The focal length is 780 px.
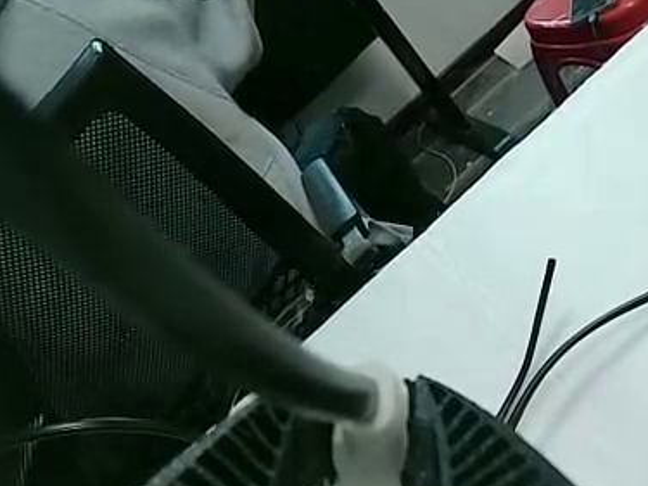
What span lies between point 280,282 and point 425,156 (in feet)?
4.229

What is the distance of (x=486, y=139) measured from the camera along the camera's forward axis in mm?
1793

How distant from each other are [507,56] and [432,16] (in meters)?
0.219

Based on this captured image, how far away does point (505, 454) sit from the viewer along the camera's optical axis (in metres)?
0.106

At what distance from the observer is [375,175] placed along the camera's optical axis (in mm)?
1218

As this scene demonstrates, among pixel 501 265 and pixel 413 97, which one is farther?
pixel 413 97

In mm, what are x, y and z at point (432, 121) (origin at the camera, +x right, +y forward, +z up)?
(284, 2037, 316)

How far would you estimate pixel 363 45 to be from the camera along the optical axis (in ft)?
5.992

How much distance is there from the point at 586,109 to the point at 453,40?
1637 millimetres

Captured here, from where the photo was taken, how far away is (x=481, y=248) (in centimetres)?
40.6

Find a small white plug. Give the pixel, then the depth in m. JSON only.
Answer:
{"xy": [370, 476], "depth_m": 0.122}

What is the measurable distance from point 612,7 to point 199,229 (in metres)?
0.671

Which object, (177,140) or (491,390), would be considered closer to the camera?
(491,390)

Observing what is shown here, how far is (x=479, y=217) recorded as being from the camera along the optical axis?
42.5 centimetres

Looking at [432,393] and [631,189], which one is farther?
[631,189]

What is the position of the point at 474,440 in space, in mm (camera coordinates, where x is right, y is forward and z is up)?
(22, 111, -29)

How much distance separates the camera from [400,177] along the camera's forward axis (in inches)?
49.88

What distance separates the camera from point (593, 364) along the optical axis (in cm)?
30.6
